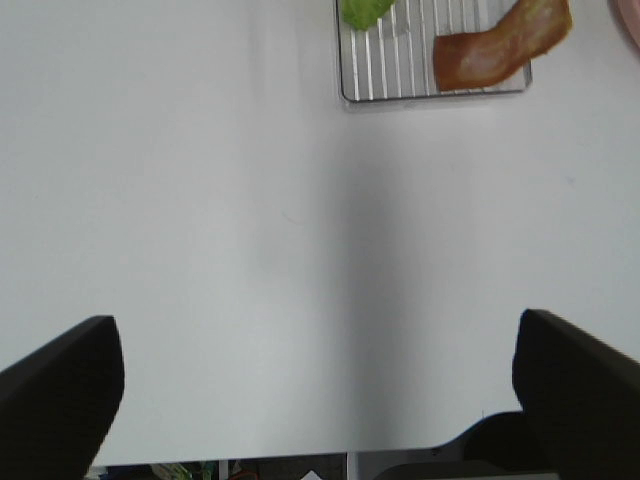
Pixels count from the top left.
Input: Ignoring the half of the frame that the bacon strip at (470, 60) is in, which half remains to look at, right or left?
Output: Left
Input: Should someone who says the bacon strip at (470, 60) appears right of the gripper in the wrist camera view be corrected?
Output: No
